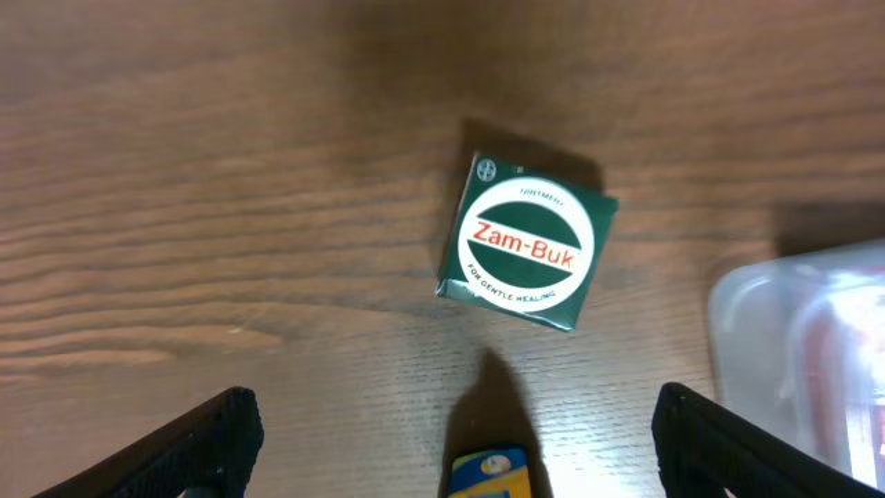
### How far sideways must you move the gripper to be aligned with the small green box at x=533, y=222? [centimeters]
3.7 right

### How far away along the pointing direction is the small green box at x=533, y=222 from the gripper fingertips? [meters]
0.104

